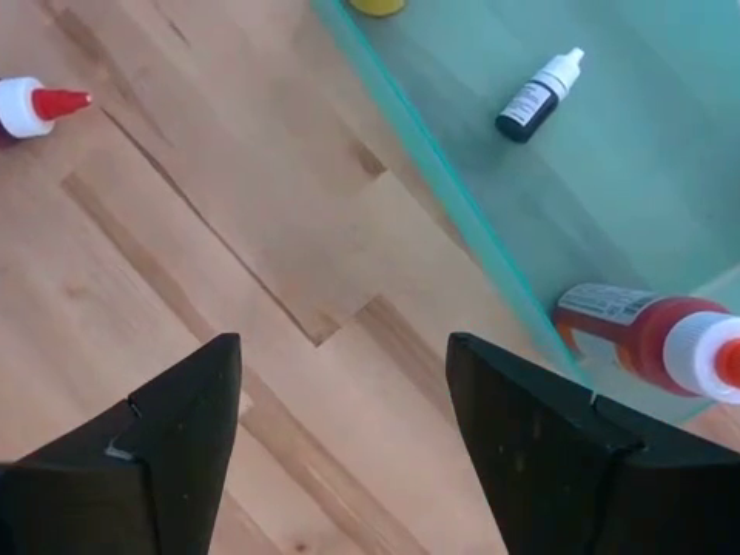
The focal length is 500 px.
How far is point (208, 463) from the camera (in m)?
0.08
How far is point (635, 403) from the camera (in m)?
0.25
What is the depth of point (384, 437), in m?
0.26
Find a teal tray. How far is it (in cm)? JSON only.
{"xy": [629, 202], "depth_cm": 24.7}
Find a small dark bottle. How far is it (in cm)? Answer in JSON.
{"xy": [544, 91], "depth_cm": 22.9}
